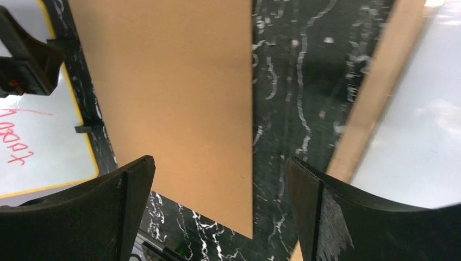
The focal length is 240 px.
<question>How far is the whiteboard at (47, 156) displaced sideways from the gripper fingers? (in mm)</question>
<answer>337 mm left</answer>
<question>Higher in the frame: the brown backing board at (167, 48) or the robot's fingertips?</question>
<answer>the brown backing board at (167, 48)</answer>
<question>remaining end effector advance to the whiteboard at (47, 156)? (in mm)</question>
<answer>about 171 mm</answer>
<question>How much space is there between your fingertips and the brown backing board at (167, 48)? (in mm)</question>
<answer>about 185 mm</answer>
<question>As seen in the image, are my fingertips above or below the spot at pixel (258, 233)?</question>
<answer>above</answer>
